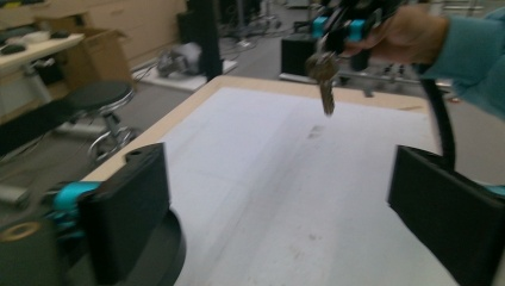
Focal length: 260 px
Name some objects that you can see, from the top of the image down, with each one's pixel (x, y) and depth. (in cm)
- cardboard box: [70, 24], 177.6 cm
- cardboard box: [99, 56], 195.7 cm
- black round stool: [95, 99], 116.3 cm

